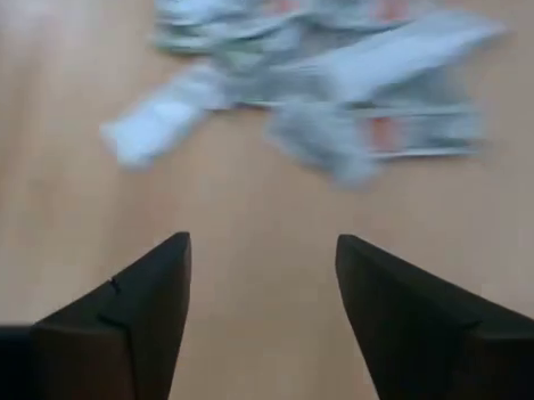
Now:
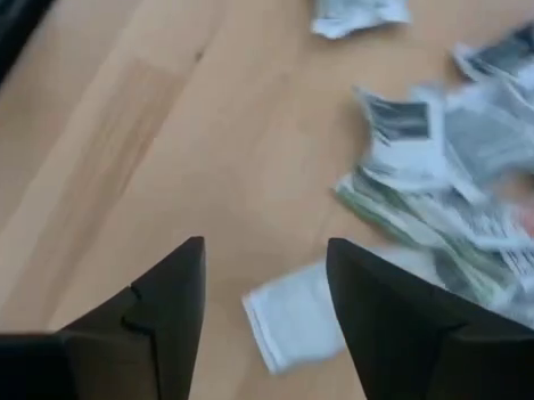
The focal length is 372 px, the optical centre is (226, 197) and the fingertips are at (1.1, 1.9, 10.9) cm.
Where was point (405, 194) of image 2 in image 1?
[194, 25]
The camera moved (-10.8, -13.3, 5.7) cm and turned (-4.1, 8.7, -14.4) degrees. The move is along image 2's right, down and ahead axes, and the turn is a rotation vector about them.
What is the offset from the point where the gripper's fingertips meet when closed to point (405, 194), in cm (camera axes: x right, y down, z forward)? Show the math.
Same point in image 1: (194, 25)
Lens distortion: small
Without the rotation = (194, 25) rotated by (4.1, -8.7, 14.4) degrees = (184, -21)
Disparity in x = 184 - 405 = -221 px
Pixels from centre = 184 - 226 = -42 px
Depth = (focal length * move right - pixels from centre * move ahead) / disparity = (372 * (-10.8) - (-42) * 5.7) / (-221) = (-4017.6 - (-239.4)) / (-221) = -3778.2 / (-221) = 17.1 cm
Right of the camera = (x - centre x) * depth / focal length = (405 - 226) * 17.1 / 372 = 8.2 cm
Down from the camera = (y - centre y) * depth / focal length = (194 - 197) * 17.1 / 372 = -0.1 cm
From the fingertips = (right, down, depth) - fingertips = (8.2, -0.1, 17.1) - (1.1, 1.9, 10.9) = (7.1, -2.0, 6.2) cm
Is that point where the fingertips would close? no
